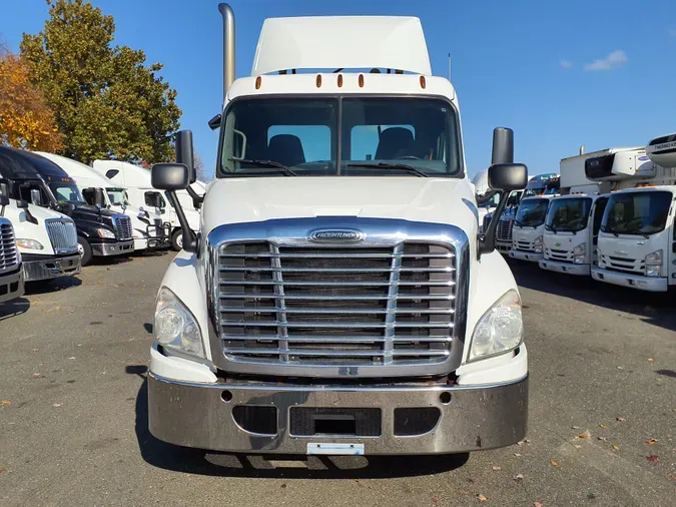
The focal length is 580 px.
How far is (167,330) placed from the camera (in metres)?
3.39

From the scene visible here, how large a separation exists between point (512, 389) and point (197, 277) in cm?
194

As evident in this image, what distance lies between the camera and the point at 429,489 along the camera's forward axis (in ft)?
11.7

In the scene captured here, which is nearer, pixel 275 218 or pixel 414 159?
pixel 275 218

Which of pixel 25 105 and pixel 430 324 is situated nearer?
pixel 430 324

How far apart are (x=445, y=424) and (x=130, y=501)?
1872 mm

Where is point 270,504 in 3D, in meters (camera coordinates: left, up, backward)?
(0.39, -1.45, -3.38)

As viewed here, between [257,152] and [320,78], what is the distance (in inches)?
33.1

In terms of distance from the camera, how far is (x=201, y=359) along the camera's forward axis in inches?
131

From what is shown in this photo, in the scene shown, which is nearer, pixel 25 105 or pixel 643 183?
pixel 643 183

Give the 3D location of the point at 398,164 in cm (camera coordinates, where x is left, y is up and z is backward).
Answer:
(-45, 66, -436)

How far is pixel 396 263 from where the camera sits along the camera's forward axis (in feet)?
10.4

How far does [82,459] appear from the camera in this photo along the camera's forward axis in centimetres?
396

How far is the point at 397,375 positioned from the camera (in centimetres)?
321

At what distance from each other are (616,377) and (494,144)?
3019mm

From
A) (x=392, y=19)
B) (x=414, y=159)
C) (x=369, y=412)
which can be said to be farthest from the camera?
(x=392, y=19)

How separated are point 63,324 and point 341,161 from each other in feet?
19.5

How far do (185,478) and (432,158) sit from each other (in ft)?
9.43

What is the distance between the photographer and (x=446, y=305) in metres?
3.22

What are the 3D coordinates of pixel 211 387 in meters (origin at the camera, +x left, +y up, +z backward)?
(0.68, -0.72, -3.16)

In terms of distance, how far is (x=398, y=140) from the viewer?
182 inches

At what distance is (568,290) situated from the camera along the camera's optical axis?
12484mm

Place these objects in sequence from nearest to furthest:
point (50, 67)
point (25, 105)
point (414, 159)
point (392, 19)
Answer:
point (414, 159) < point (392, 19) < point (25, 105) < point (50, 67)
